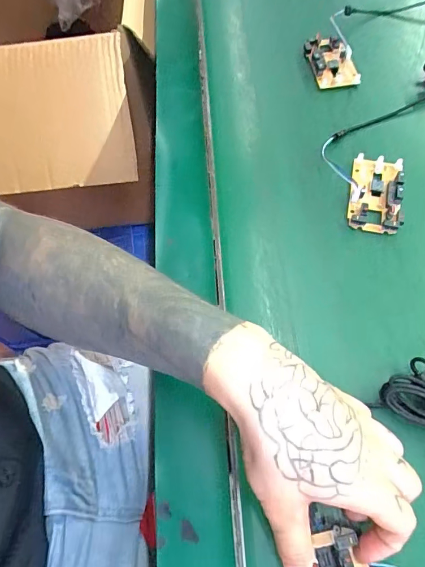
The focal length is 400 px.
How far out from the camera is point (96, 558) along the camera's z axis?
375 millimetres

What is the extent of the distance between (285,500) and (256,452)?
0.03 metres

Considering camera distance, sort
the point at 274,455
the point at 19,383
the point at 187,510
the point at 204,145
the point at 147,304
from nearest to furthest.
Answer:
1. the point at 274,455
2. the point at 147,304
3. the point at 187,510
4. the point at 204,145
5. the point at 19,383

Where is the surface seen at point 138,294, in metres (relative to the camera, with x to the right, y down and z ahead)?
(-0.045, 0.007, 0.242)

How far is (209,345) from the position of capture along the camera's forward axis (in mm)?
214

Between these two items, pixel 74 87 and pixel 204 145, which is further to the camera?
pixel 74 87

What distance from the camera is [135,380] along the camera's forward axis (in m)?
0.48

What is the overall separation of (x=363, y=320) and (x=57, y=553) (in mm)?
324

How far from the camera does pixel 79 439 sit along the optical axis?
1.342 feet

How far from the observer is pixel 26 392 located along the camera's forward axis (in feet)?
1.39

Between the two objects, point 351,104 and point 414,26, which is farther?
point 414,26

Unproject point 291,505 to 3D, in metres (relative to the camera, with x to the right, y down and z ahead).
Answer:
(0.041, 0.114, 0.204)

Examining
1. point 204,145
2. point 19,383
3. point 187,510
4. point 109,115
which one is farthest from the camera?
point 109,115

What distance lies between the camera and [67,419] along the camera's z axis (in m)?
0.41

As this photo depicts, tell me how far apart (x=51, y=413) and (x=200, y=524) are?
8.80 inches

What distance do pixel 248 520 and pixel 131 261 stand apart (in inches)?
7.49

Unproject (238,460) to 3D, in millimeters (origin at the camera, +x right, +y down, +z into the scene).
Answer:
(18, 124, 277)

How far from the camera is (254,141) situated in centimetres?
40.9

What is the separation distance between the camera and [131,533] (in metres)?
0.41

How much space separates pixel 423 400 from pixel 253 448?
141mm

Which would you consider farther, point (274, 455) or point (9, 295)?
point (9, 295)

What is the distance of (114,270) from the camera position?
10.04 inches

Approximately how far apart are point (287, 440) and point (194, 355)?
0.06 meters
